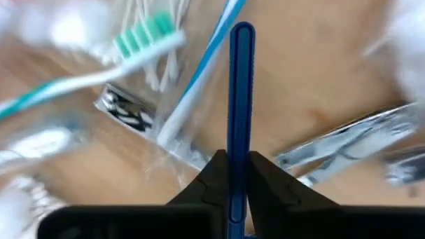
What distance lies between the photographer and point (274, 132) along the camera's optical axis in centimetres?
13.5

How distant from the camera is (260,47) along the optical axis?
12.3 cm

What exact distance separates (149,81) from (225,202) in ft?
0.293

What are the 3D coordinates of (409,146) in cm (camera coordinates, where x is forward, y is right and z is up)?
(13.4, 11.9, -1.6)

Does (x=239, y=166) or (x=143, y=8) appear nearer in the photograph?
(x=239, y=166)

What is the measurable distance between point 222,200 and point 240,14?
97 mm

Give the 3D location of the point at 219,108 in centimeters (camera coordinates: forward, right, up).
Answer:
(13.1, 0.4, 0.6)

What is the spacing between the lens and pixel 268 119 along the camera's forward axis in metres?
0.134

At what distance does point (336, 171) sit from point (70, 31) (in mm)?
172

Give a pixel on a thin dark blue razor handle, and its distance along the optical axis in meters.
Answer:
(240, 97), 0.091 meters

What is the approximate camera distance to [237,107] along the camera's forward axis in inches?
3.58

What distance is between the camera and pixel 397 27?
0.384ft

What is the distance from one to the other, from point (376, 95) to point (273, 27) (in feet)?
0.233

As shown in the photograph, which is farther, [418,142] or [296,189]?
[418,142]

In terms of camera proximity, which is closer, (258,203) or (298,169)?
(258,203)

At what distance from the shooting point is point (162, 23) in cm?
11.6

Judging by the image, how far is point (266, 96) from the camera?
130 mm

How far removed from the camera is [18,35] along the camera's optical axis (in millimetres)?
127
